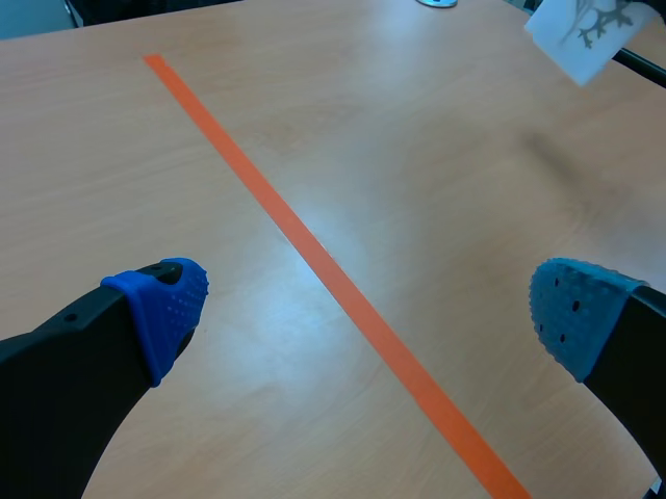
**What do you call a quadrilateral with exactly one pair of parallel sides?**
A trapezoid (or trapezium)

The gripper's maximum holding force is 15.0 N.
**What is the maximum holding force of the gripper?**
The gripper's maximum holding force is 15.0 N.

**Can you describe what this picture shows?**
Two black gripper fingers with blue textured tips are held open over a wooden table marked with a long orange strip, with a white item bearing a dark branching pattern near the top right.

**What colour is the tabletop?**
Light brown

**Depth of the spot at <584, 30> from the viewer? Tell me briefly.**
The depth is 33.4cm.

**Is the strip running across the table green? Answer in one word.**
Orange

